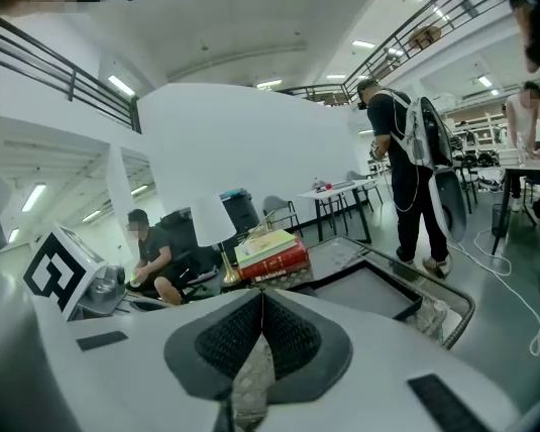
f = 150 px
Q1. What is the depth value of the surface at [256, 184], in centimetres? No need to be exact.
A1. Roughly 265 cm from the viewpoint.

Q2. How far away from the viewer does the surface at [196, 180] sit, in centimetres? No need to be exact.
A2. Approximately 247 cm.

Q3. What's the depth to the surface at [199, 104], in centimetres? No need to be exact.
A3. The depth is 227 cm.

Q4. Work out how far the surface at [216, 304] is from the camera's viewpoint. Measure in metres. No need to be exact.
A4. The camera is 0.08 m from the surface at [216, 304].

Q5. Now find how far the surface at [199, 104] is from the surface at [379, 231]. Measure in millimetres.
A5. About 3633 mm apart.

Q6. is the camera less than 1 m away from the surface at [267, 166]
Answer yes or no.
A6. no

